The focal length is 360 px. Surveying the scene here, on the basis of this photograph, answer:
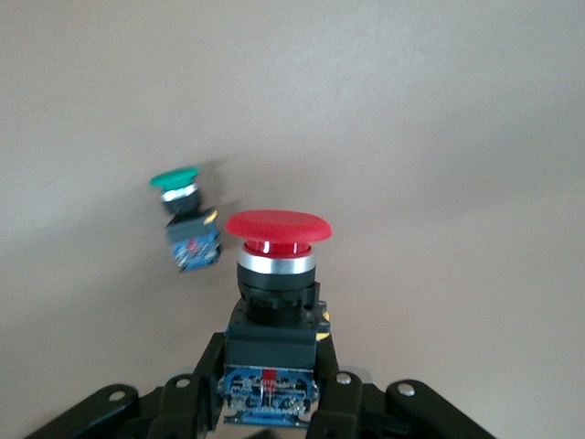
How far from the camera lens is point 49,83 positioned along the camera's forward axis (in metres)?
0.273

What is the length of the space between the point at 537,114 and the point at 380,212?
152 mm

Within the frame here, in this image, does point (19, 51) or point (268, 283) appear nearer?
point (268, 283)

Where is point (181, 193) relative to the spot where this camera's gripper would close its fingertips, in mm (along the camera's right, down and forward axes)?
(-76, -81, 107)

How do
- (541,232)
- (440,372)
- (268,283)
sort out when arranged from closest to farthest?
(268,283), (541,232), (440,372)

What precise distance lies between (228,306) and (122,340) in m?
0.107

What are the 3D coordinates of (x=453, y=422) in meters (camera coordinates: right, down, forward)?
(0.042, 0.053, 0.092)

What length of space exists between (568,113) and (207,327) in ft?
1.199

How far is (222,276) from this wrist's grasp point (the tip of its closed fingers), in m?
0.164

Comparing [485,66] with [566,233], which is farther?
[566,233]

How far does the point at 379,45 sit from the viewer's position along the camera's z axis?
274 mm

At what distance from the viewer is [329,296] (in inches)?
12.89

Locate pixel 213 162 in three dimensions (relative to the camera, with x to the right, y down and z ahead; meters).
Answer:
(-0.067, -0.049, 0.293)

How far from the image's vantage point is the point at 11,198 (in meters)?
0.294

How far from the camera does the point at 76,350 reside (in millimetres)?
332

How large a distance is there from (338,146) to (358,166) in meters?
0.024

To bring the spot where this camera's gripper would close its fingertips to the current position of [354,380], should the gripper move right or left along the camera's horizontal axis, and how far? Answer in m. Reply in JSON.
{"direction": "right", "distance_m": 0.030}

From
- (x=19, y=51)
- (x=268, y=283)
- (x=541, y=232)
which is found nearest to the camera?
(x=268, y=283)

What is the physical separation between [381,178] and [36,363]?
0.365 m

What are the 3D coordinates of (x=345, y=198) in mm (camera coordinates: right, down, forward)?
(44, -19, 305)

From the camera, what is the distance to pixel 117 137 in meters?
0.285

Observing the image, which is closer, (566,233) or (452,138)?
(452,138)

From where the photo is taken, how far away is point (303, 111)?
0.935ft

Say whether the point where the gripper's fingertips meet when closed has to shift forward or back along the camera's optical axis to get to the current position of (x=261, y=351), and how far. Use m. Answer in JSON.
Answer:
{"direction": "back", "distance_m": 0.039}

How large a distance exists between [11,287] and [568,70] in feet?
1.672

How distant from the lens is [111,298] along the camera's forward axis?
0.320m

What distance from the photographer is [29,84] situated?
27.3 centimetres
